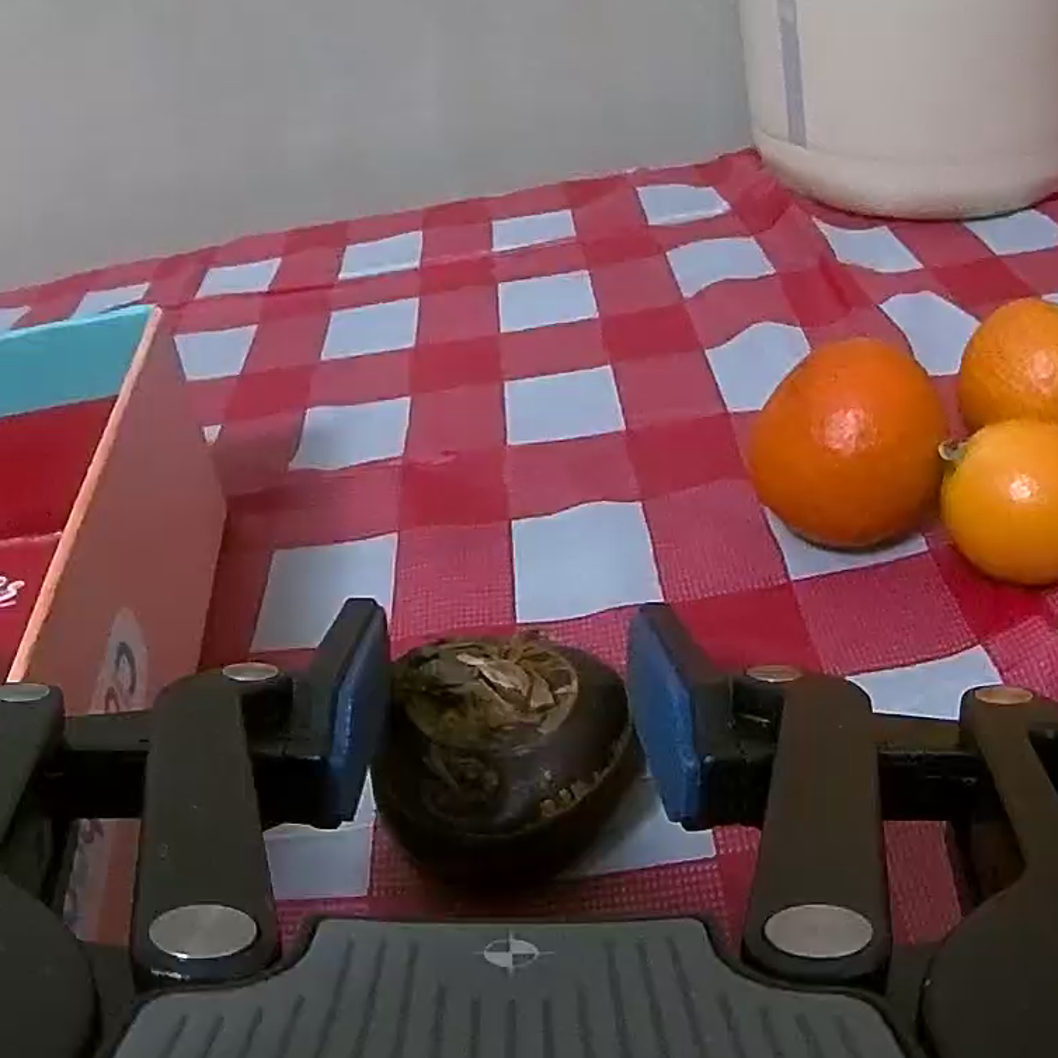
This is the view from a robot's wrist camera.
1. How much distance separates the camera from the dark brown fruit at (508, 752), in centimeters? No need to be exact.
Close to 13 centimeters.
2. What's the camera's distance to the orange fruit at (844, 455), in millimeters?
Maybe 193 millimeters.
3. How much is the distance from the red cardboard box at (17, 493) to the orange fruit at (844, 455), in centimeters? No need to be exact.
About 20 centimeters, straight-line.
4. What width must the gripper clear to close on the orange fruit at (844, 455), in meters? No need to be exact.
It's about 0.04 meters across.
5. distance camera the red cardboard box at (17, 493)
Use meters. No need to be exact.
It's about 0.25 meters away.
